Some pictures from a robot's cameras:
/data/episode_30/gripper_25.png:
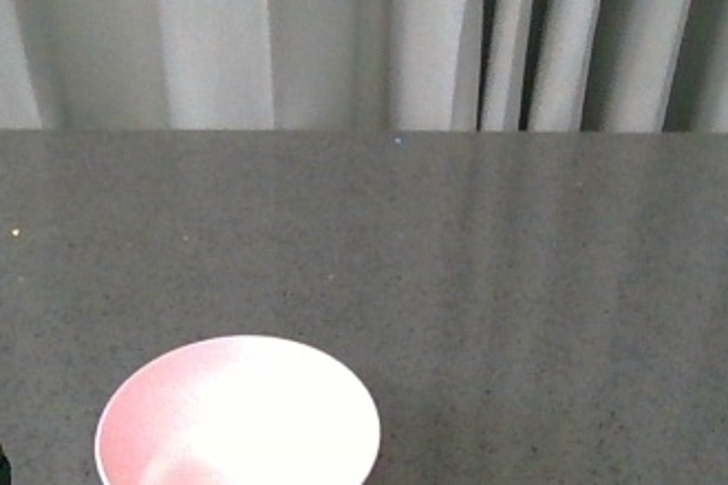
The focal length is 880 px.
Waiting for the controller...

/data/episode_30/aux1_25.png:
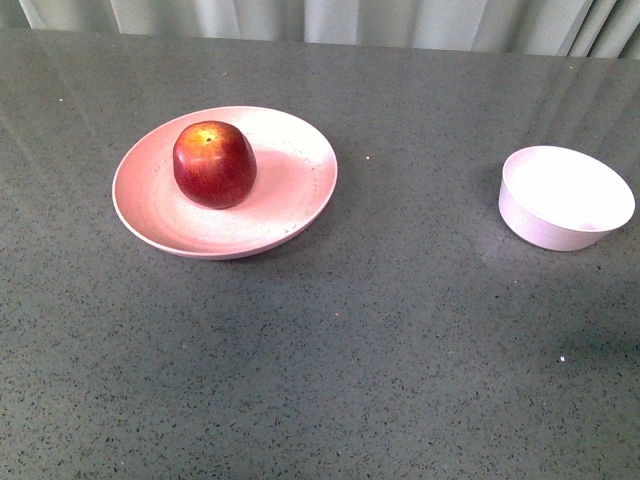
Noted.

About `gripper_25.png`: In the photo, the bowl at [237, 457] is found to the left of the gripper.
